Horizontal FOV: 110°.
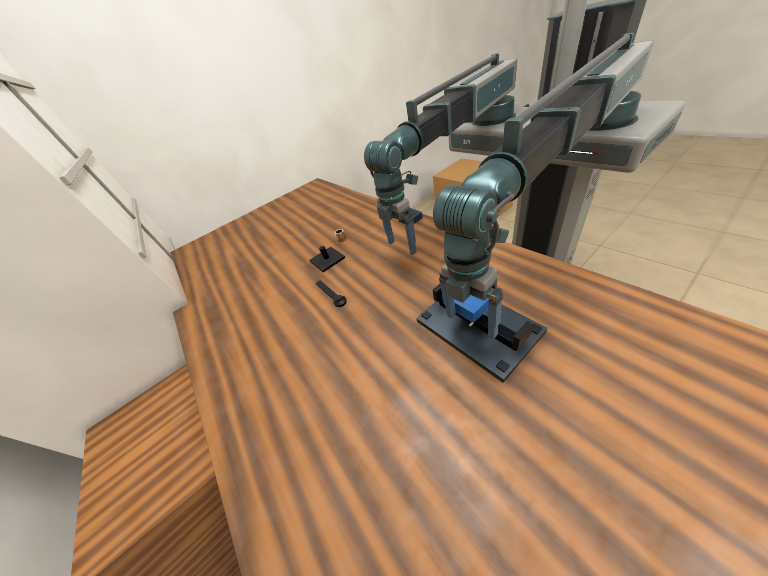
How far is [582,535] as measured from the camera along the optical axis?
1.102 feet

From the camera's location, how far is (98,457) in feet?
2.563

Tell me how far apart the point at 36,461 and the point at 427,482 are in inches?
56.50

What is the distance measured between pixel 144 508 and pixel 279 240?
0.851 metres

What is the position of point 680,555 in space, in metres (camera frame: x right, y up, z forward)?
(0.340, -0.307, 0.309)

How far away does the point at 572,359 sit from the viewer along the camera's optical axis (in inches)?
19.38

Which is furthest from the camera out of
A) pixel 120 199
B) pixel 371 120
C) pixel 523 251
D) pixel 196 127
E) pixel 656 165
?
pixel 656 165

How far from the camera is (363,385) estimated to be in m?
0.545

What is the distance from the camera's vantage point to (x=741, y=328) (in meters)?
0.468

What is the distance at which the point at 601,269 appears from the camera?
168.9 cm

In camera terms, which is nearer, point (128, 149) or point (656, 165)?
point (128, 149)

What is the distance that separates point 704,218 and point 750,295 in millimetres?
728

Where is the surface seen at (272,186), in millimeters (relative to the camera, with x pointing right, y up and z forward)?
(-761, 693, 1838)

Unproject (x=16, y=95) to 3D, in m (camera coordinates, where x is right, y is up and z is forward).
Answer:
(-1.019, 0.534, 0.746)

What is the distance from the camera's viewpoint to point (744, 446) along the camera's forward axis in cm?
36.2

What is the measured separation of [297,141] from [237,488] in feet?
6.333

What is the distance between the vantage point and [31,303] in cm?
66.5

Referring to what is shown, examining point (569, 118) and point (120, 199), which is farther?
point (120, 199)

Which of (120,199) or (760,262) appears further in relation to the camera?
(760,262)

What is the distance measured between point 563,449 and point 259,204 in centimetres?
198.8

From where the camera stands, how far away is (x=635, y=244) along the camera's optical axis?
177.5 cm

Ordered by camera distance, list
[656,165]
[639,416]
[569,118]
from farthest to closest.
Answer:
[656,165], [569,118], [639,416]

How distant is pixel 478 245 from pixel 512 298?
31.1cm
